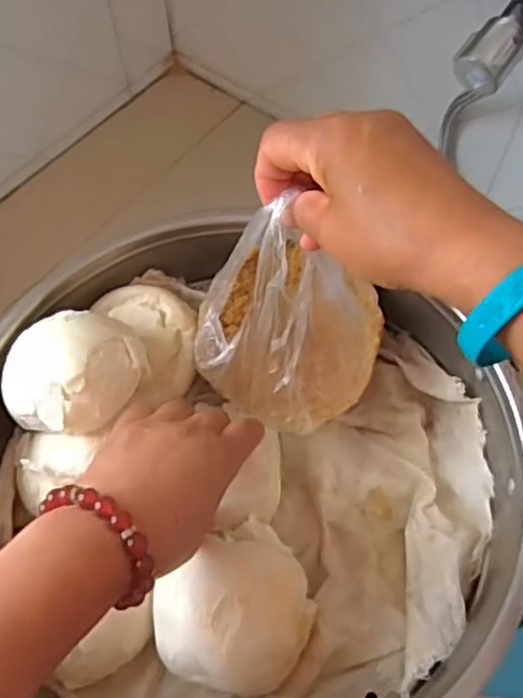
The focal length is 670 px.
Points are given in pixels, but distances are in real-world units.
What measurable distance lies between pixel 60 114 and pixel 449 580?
60.0cm

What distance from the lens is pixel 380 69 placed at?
632mm

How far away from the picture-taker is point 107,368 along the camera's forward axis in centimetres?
39.4

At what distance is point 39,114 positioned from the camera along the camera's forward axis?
2.285ft

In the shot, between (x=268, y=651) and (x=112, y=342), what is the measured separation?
7.59 inches

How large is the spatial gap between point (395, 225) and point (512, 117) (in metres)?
0.391

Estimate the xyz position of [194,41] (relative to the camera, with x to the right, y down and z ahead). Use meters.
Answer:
(-0.079, -0.363, 0.773)

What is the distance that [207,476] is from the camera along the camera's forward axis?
0.349 meters

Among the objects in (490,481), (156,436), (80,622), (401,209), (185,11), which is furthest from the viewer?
(185,11)

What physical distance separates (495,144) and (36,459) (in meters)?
0.477

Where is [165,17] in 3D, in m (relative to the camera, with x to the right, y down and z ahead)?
(-0.112, -0.385, 0.762)

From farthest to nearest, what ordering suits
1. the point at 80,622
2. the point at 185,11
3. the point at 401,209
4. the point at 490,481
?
1. the point at 185,11
2. the point at 490,481
3. the point at 80,622
4. the point at 401,209

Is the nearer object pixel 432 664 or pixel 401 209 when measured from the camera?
pixel 401 209

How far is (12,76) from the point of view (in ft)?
2.122

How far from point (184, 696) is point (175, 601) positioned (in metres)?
0.055

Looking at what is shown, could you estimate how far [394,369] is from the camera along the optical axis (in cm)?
47.3

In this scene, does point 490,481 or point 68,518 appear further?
point 490,481

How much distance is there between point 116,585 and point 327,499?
0.178m

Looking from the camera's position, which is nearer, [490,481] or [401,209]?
[401,209]

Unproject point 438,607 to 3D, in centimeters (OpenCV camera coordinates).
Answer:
(10.5, 15.2, 39.8)

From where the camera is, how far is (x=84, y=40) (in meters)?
0.684

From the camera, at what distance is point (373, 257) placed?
0.879ft

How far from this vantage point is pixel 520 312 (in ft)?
0.761
